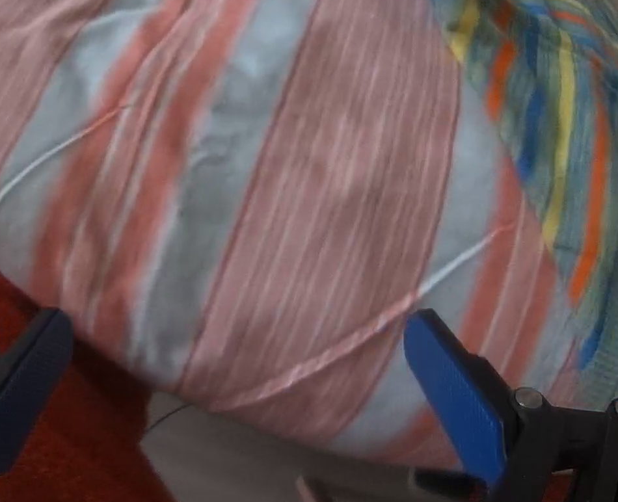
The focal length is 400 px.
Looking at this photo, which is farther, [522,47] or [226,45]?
[522,47]

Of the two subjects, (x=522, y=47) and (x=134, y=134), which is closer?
(x=134, y=134)

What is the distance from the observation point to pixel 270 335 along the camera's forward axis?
16.7 cm

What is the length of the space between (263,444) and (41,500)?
587mm

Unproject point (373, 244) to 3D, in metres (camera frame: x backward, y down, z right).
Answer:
(-0.169, -0.003, 0.028)

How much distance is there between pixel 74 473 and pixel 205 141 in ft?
0.490

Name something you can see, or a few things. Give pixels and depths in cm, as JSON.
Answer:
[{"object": "pink striped bed", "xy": [175, 59], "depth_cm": 15.9}, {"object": "small striped knit sweater", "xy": [572, 105], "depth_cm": 19.8}]

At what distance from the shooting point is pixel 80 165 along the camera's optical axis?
14.7 cm

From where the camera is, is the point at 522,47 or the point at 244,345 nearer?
the point at 244,345

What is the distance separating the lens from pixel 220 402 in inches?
6.99

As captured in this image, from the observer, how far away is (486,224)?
18.0 centimetres

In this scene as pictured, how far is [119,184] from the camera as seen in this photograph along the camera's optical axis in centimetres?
15.1

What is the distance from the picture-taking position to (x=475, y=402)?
0.083 metres

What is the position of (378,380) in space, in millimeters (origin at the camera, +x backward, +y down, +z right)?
(-175, 59, 33)

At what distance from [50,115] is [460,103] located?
199mm

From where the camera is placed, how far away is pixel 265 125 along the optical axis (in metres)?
0.164

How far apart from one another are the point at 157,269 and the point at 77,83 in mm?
93

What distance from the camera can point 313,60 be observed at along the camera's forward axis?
173mm
